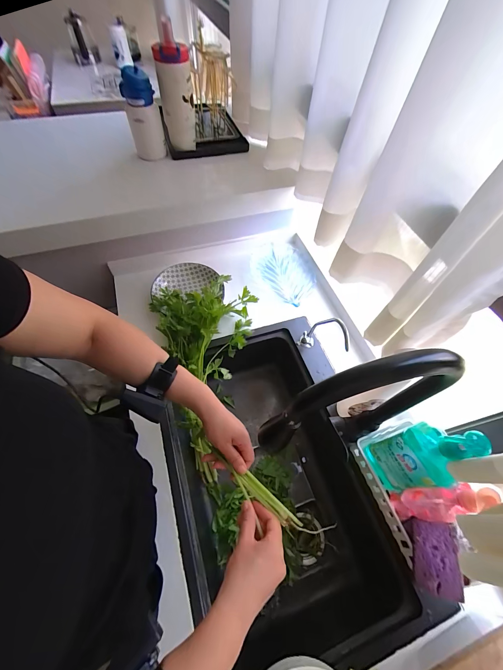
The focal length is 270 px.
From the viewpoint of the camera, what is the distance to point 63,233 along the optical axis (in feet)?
2.053

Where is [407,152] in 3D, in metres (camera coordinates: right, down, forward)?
(0.215, -0.251, 0.370)

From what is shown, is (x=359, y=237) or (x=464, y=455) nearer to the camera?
(x=464, y=455)

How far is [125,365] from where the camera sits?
40.5 centimetres

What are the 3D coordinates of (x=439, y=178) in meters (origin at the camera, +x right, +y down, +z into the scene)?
(0.270, -0.225, 0.386)

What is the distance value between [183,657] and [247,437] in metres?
0.252

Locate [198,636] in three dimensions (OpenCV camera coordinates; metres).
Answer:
(-0.058, 0.330, 0.295)

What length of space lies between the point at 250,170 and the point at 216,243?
0.762 feet

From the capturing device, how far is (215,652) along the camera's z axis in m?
0.283

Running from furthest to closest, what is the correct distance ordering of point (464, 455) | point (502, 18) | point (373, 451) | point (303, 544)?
point (303, 544) > point (373, 451) > point (464, 455) > point (502, 18)

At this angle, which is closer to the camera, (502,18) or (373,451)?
(502,18)

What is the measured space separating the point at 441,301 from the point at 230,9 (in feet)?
3.190

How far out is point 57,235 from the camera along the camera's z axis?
0.628 m

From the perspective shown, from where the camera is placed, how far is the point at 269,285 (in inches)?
33.58

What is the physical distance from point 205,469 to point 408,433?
1.669 feet

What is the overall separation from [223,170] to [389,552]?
1056mm

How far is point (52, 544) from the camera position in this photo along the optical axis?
1.036 feet

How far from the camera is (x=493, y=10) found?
25.8 centimetres

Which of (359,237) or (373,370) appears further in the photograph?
(359,237)

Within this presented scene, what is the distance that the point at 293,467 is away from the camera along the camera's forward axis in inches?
30.39

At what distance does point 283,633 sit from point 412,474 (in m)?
0.465

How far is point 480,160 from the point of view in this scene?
1.178 ft

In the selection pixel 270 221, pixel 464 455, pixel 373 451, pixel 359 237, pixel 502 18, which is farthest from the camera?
pixel 270 221
